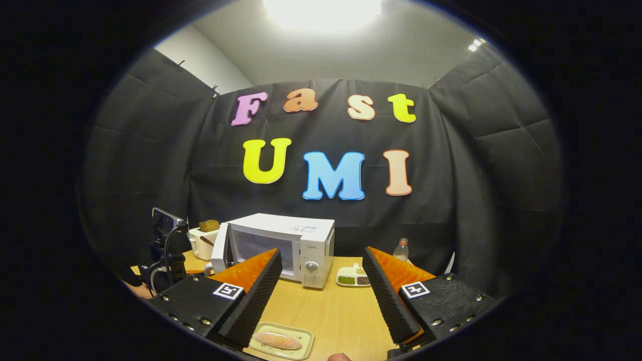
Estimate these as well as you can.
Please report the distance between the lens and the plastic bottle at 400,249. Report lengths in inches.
19.3
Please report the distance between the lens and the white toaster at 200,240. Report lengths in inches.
20.8
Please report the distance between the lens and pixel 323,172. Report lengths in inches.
35.5
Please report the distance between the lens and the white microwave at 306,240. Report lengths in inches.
18.2
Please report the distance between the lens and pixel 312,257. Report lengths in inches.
18.1
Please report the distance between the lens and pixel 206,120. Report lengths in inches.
39.2
